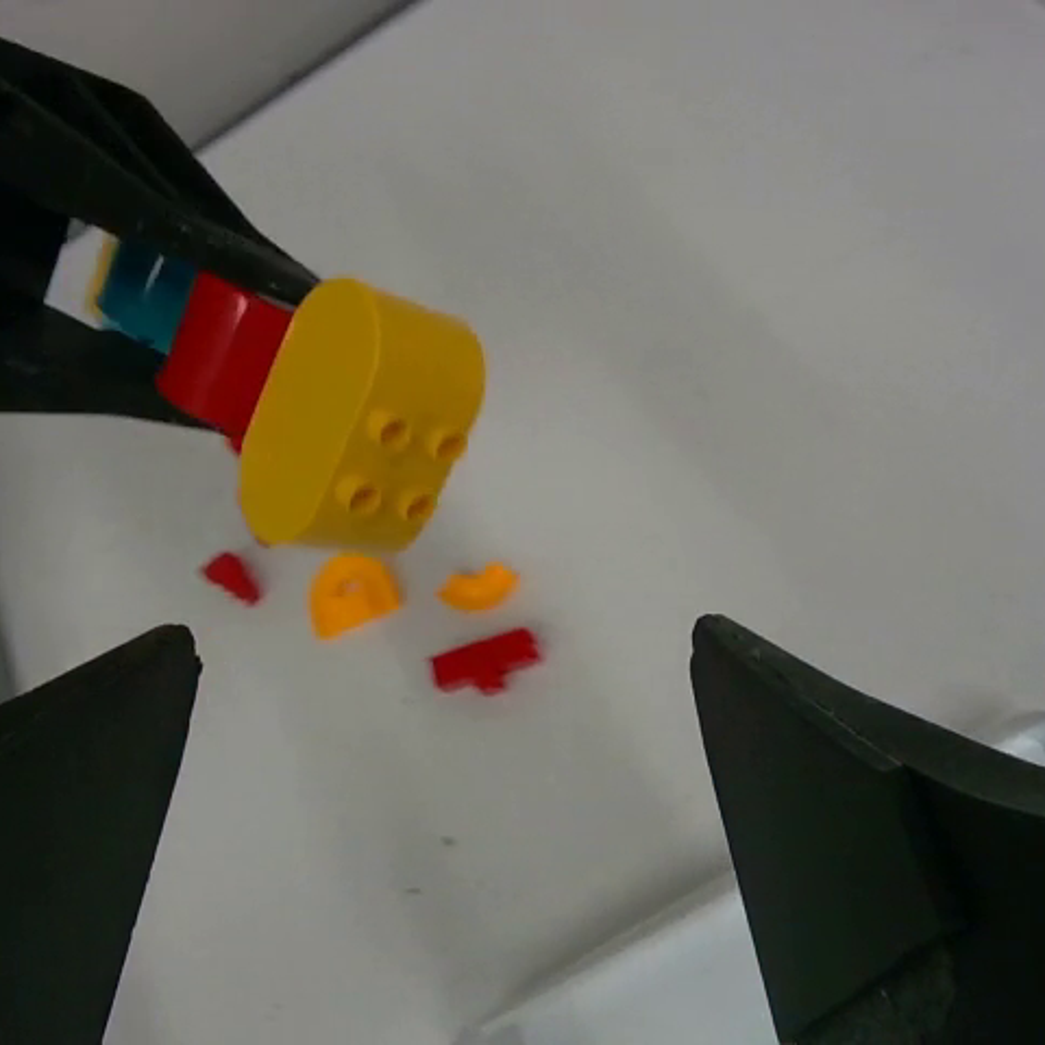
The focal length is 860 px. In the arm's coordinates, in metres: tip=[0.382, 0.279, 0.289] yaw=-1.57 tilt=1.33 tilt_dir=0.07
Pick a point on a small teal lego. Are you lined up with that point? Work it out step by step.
Small teal lego: pixel (142, 303)
Going straight down, the gripper lands at: (637, 819)
Offset right in the image ≈ -0.078 m
Offset up in the image ≈ 0.094 m
Image right, in the arm's axes = (cos(yaw), sin(yaw)) = (cos(-1.57), sin(-1.57)) = (0.001, -1.000)
Image up, in the arm's axes = (-sin(yaw), cos(yaw)) = (1.000, 0.001)
Move = offset right × image right + offset up × image up = -0.078 × (0.001, -1.000) + 0.094 × (1.000, 0.001) = (0.094, 0.078) m
New position = tip + move = (0.382, 0.279) + (0.094, 0.078) = (0.476, 0.357) m
Length of the move = √(0.094² + 0.078²) = 0.122 m
Lined up (within 0.02 m)? 0.122 ≥ 0.02, so no
